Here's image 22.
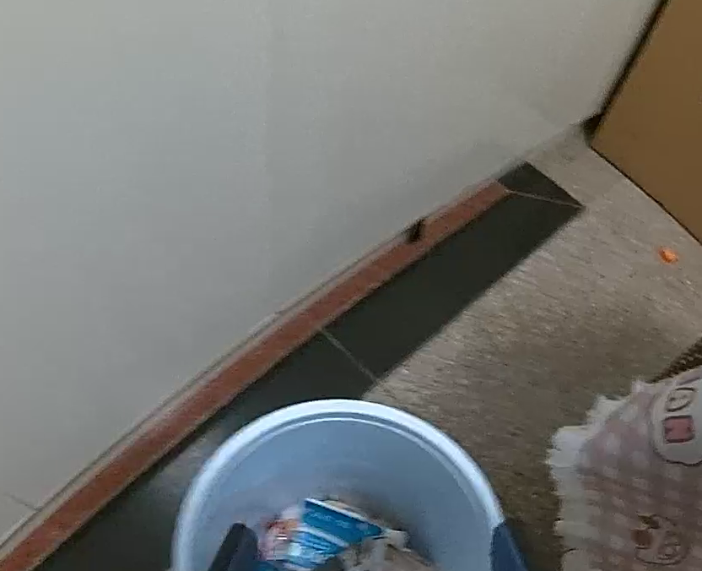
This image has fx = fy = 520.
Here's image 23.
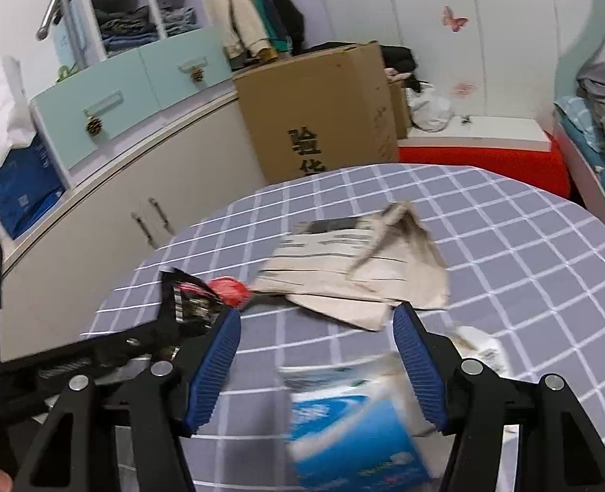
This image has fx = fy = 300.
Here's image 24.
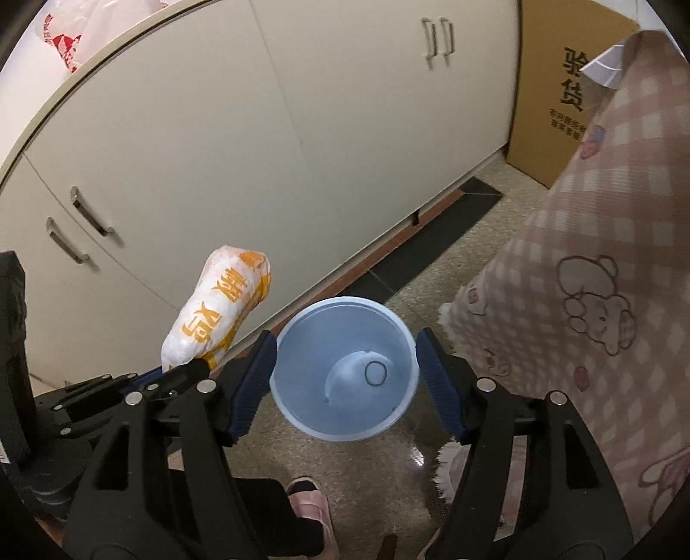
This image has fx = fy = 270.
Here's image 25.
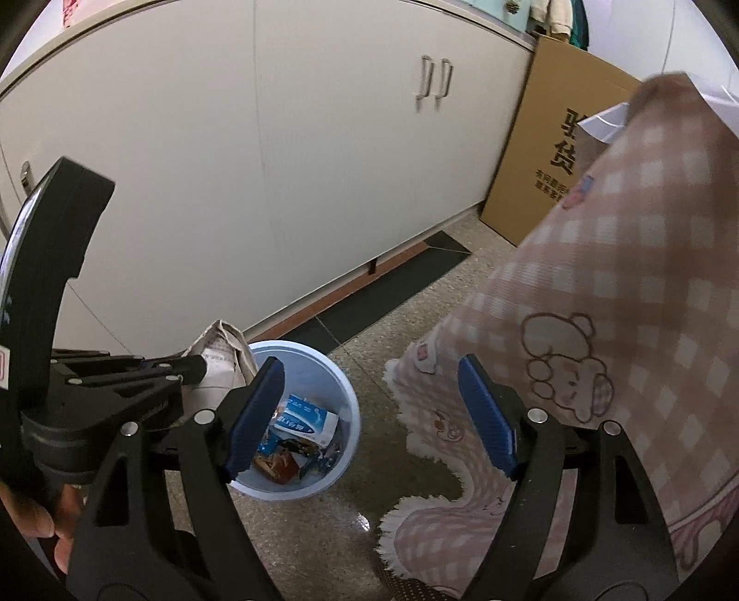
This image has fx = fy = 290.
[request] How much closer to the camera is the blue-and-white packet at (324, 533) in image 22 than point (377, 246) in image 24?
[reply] 0.283 meters
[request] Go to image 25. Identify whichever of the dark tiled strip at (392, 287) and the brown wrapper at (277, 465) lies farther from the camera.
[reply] the dark tiled strip
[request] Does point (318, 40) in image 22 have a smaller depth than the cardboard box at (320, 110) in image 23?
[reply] yes
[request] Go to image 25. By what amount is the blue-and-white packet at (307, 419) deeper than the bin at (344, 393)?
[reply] 0.133 meters
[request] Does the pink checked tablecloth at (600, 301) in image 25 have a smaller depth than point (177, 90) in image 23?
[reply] yes
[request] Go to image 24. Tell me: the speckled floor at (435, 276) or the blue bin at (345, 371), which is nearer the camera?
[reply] the blue bin
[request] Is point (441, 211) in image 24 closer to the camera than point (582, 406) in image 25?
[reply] no
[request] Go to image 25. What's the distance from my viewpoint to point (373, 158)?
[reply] 0.561 meters
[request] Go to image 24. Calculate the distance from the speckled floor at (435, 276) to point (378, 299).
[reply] 0.182 meters
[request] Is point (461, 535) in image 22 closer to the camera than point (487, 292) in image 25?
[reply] no
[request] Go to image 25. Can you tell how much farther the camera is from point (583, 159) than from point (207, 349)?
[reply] 0.026 meters
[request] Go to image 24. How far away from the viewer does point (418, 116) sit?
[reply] 0.549 meters
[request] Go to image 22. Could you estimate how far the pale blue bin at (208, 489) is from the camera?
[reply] 0.354 meters
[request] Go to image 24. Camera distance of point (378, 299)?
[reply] 0.749 meters
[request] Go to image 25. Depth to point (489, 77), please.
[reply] 0.591 meters
